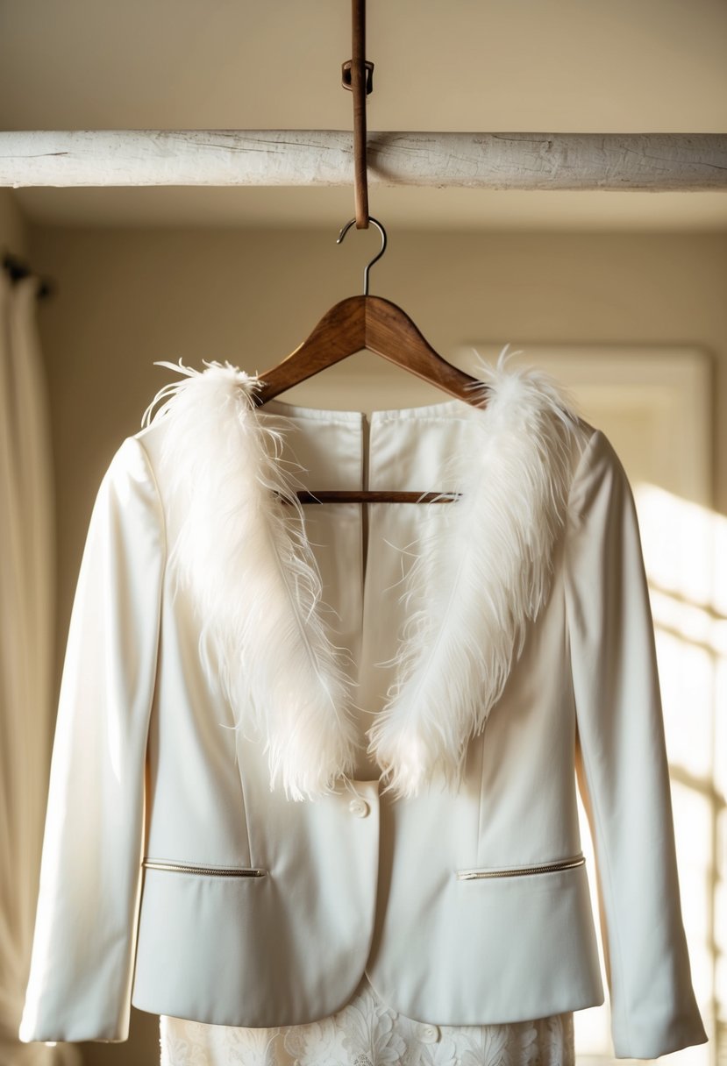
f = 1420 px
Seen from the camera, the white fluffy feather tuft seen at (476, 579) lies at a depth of 1.3 meters.
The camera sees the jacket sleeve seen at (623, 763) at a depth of 1.3 meters.
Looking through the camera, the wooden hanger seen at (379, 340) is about 1.3 meters away.
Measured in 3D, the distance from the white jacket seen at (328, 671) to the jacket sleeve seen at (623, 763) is 0.3 meters.
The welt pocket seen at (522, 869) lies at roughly 1.3 meters from the camera.
